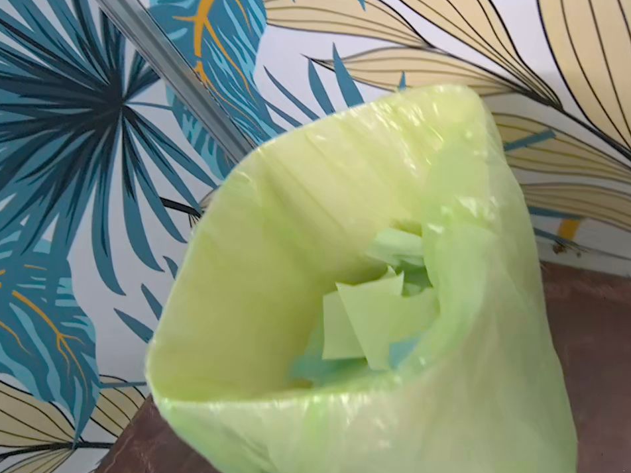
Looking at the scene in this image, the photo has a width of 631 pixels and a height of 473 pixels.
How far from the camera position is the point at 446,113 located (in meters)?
0.286

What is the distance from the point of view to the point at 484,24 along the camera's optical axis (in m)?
0.347

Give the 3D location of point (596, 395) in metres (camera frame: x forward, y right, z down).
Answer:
(0.355, 0.251, 0.132)

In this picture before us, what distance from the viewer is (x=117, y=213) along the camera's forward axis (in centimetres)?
69.0

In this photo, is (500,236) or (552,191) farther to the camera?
(552,191)

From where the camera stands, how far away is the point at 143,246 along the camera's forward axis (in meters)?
0.721

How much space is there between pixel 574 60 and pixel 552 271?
0.709ft

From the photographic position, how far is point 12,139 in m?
0.604

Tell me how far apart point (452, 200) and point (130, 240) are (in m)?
0.591

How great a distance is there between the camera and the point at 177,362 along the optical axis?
0.284 metres

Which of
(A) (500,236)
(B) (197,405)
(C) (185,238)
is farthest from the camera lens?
(C) (185,238)

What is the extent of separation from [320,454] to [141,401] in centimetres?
63.1

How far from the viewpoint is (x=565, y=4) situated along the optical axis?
0.295 metres

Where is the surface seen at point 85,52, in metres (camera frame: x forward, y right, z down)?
(0.639, -0.280, -0.214)

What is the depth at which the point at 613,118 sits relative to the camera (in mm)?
330

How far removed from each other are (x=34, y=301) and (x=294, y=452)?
21.45 inches

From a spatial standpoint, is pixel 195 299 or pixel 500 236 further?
pixel 195 299

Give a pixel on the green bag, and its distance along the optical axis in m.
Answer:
[358, 438], 0.188 m
